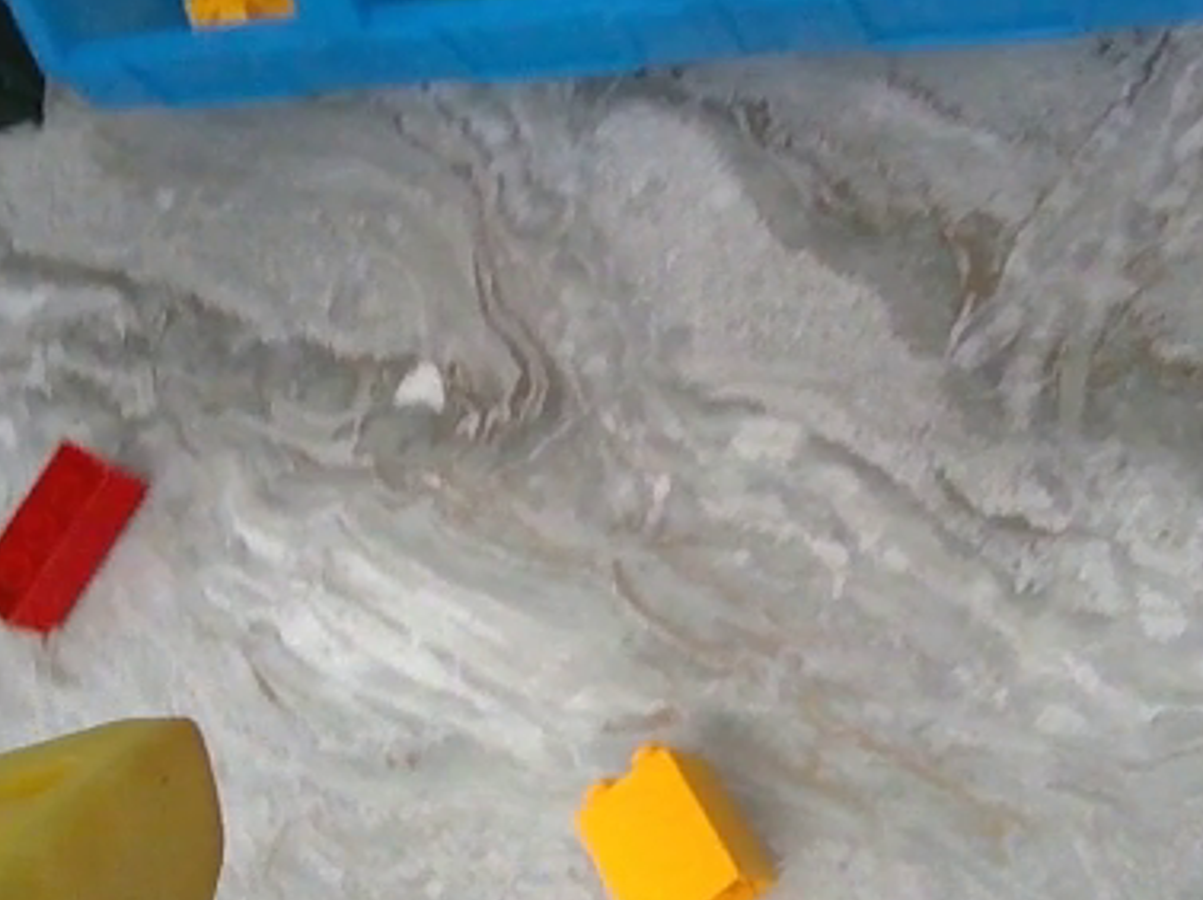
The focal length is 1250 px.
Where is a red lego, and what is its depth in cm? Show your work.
Location: (52, 547)
Edge pixels: (6, 616), (108, 462)
Span in pixels = sqrt((108 - 6)^2 + (616 - 462)^2) = 185 px
True span: about 6.4 cm
Depth = focal length * true span / span in pixels = 1250 * 6.4 / 185 = 43.2 cm
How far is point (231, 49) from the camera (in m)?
0.482
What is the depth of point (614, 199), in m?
0.452
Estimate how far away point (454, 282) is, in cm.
46.3
